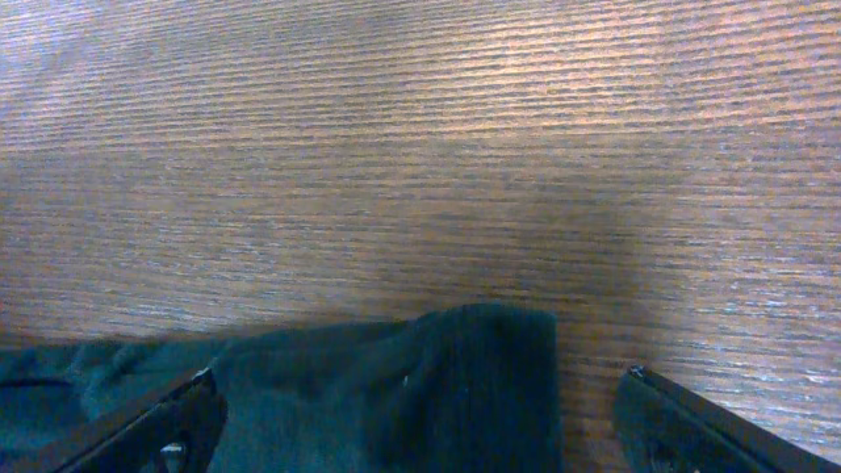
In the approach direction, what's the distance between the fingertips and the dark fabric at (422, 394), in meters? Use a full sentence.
Depth-wise, along the approach, the dark fabric at (422, 394) lies in front of the fingers by 0.01 meters.
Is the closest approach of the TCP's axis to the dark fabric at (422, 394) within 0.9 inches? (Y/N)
Y
